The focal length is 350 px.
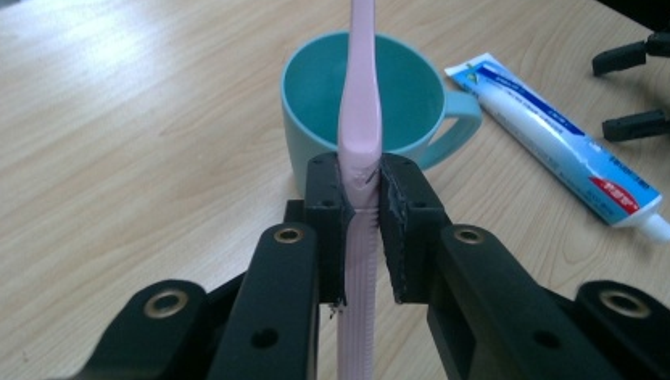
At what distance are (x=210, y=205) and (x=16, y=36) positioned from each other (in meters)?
0.24

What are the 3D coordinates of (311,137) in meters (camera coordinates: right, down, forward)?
(-0.011, -0.025, 0.168)

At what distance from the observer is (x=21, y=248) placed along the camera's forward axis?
0.734 ft

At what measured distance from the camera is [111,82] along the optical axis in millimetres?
290

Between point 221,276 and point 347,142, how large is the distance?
17.3 centimetres

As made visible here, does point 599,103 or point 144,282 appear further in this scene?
point 599,103

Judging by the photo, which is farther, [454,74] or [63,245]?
[454,74]

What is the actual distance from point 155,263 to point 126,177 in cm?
7.1

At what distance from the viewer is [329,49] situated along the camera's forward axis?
20.6 centimetres

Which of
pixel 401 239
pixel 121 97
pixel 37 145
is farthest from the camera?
pixel 121 97

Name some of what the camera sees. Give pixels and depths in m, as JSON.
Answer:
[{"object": "toothbrush", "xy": [359, 116], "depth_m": 0.089}, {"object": "mug", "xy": [318, 99], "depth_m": 0.230}]

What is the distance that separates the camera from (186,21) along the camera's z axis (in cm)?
33.1

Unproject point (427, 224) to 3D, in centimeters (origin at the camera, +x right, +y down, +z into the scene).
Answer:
(2.1, 0.8, 8.0)

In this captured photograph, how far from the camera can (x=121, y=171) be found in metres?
0.26

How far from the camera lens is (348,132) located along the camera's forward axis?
0.294 ft

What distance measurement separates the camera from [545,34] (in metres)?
0.38

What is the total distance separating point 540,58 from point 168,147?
1.200 feet

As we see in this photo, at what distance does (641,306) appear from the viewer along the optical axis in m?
0.06
